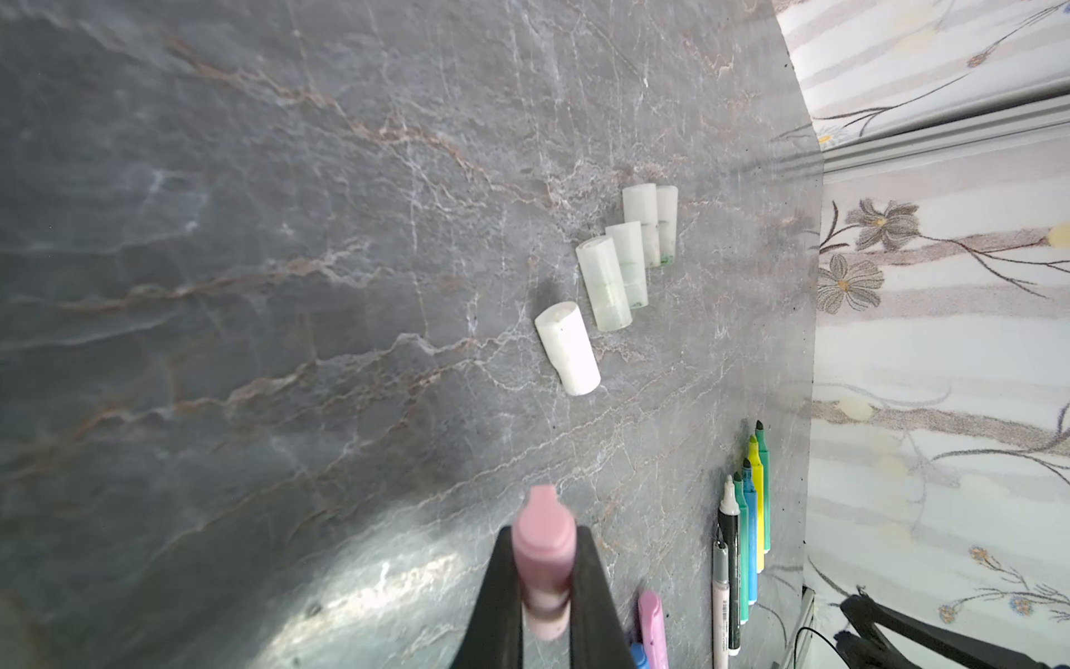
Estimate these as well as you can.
* **est. length of the white cap at pixel (559, 324):** 1.3 inches
* **required jaw opening for the pink pen cap at pixel (544, 528):** 0.5 inches
* **true width of the white cap at pixel (559, 324):** 0.6 inches
